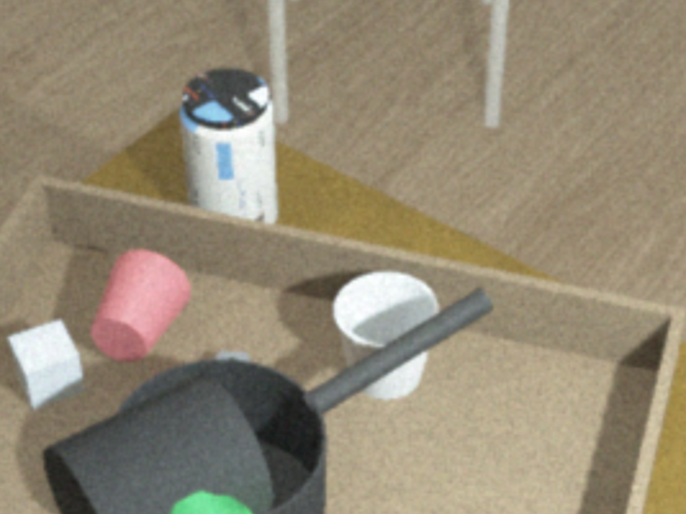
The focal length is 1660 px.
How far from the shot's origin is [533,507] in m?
1.341

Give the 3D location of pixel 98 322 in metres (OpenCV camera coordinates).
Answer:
(-0.209, 0.056, 1.418)

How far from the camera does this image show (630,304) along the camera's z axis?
1.406 metres

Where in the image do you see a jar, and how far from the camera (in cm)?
[229,145], 148.1 cm

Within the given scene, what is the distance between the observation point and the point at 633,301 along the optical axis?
1408 mm

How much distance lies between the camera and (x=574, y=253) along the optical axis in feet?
8.983

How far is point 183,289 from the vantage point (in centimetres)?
145.9

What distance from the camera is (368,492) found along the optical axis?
4.438 feet

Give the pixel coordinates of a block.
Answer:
(47,363)

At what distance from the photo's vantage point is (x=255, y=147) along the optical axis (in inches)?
58.89

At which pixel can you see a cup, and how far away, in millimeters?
(381, 319), 1448 millimeters

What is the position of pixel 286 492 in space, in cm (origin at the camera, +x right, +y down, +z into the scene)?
(-4.6, 19.2, 134.8)

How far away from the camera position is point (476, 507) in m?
1.341
